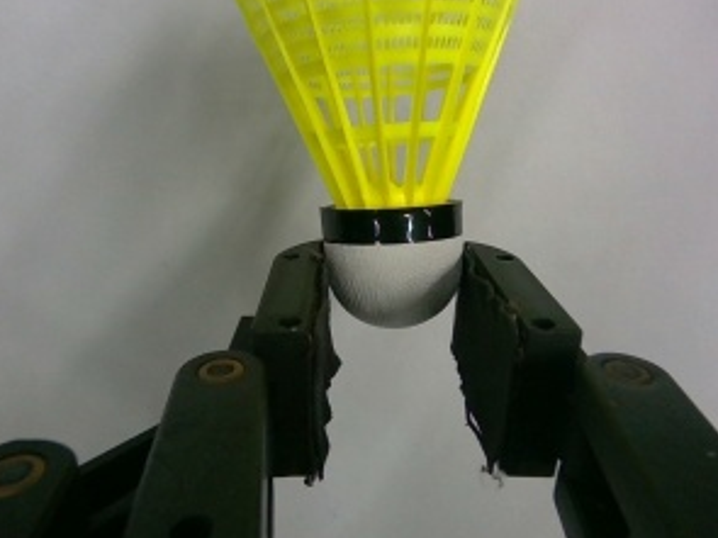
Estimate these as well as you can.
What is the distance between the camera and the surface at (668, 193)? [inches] That's 7.0 in.
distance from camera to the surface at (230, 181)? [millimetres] Depth: 157 mm.
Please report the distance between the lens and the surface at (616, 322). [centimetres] Roughly 17.8 cm.
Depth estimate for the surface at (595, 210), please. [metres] About 0.174 m from the camera.
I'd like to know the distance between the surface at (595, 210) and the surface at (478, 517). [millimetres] I get 108 mm.
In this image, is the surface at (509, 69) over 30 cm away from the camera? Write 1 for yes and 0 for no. 0
